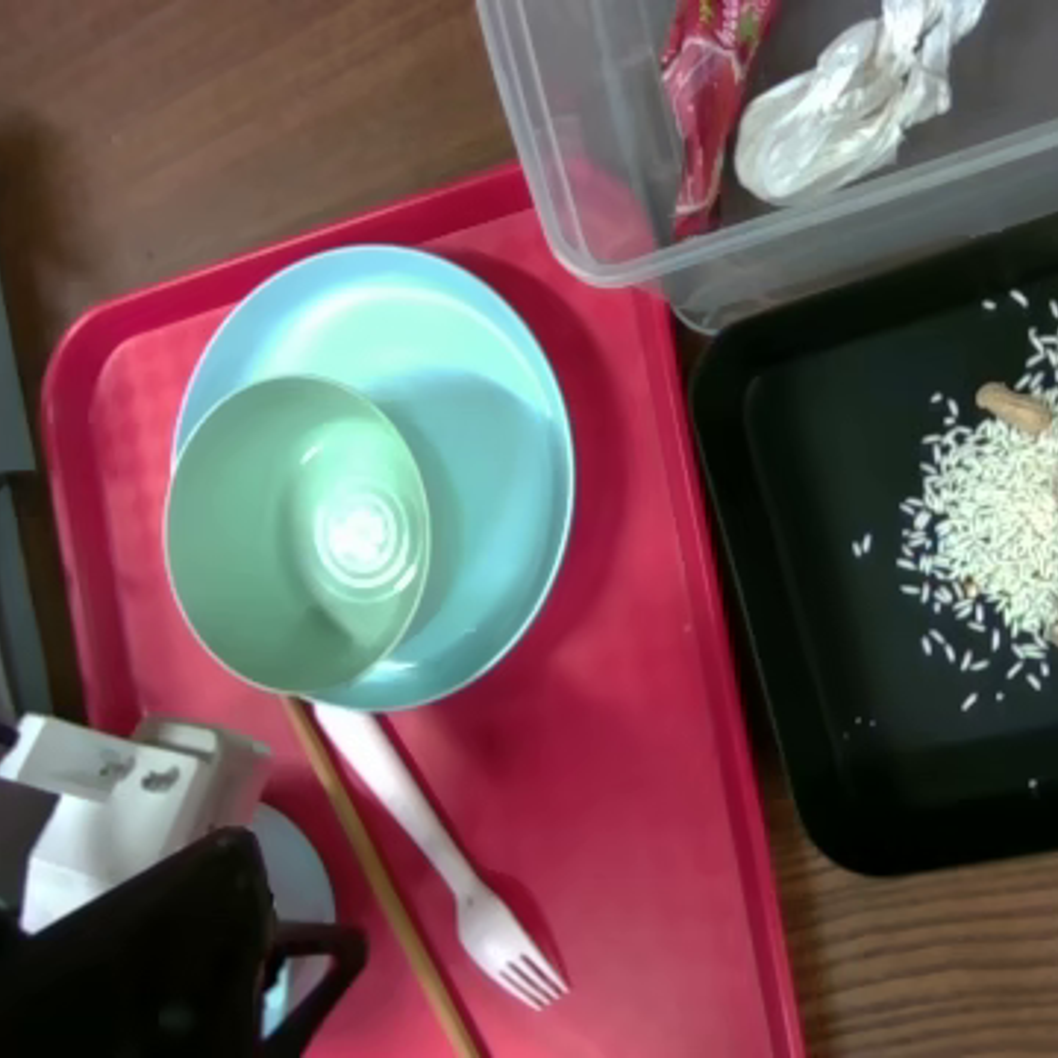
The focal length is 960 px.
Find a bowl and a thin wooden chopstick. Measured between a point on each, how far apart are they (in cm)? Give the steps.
Bowl: at (301, 498), depth: about 40.2 cm
Thin wooden chopstick: at (451, 1018), depth: about 38.7 cm
Offset across the image: about 22.3 cm
Depth offset = 40.2 - 38.7 = 1.5 cm
Total distance = sqrt(offset across the image^2 + depth offset^2) = sqrt(22.3^2 + 1.5^2) = 22.4 cm
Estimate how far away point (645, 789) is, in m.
0.365
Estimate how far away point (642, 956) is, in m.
0.366
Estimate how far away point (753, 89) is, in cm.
33.9
